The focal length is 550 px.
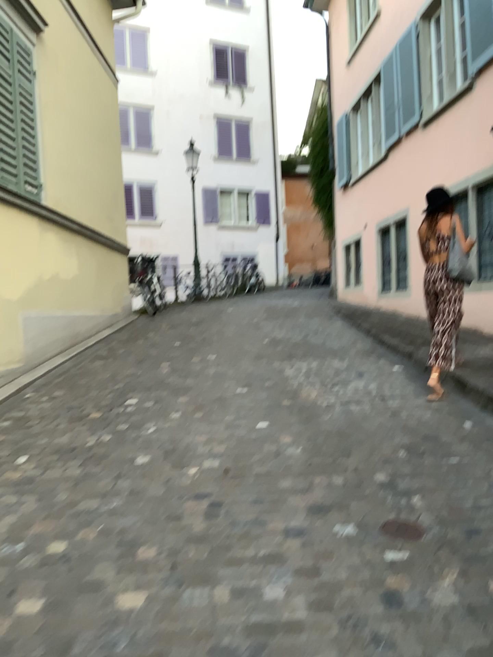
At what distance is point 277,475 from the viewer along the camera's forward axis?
118 inches

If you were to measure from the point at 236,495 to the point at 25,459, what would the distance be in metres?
1.37

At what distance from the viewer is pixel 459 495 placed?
2.71 meters

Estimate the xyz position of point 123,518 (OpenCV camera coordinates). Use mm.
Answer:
(-570, 919, 2562)

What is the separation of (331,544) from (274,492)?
1.69 feet

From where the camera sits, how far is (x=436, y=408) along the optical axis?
158 inches

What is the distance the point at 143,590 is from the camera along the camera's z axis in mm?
2037

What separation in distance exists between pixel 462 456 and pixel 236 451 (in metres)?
1.31

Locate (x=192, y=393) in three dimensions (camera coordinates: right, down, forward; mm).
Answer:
(-448, 605, 4660)

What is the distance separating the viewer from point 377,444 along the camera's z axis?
341 centimetres

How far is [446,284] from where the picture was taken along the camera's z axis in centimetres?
449

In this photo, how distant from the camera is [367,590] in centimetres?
203

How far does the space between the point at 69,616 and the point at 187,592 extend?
16.3 inches

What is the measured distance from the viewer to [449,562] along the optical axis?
7.18 ft

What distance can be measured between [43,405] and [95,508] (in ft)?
6.32

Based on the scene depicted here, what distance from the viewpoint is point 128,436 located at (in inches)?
143

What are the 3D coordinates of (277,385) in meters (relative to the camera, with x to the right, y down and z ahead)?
(0.28, 0.56, 4.84)
